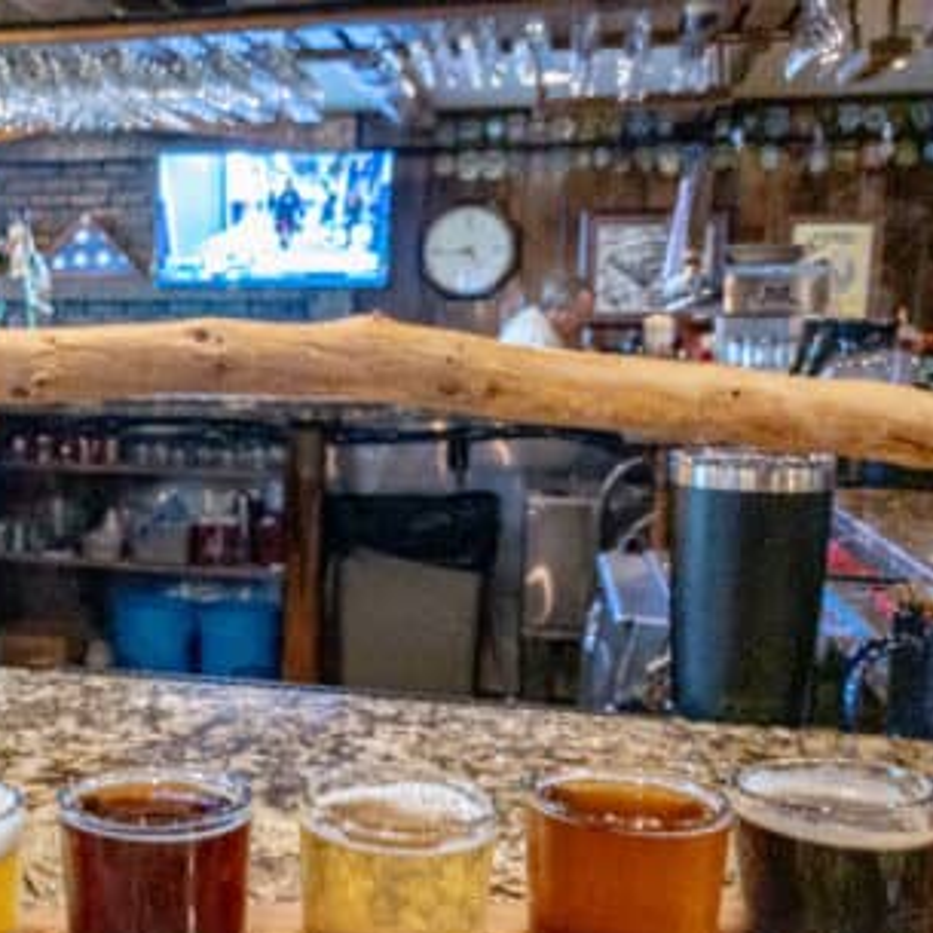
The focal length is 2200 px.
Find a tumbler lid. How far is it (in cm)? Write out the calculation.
Pixel: (750, 469)
Endpoints: (671, 466), (833, 475)
Apparent size = sqrt((833 - 671)**2 + (475 - 466)**2) = 162 px
Physical size ~ 9.1 cm
Distance = focal length * physical size / apparent size = 2200 * 9.1 / 162 = 123.6 cm
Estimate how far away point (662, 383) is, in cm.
88.0
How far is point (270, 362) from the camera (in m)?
0.87
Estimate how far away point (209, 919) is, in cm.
86.6
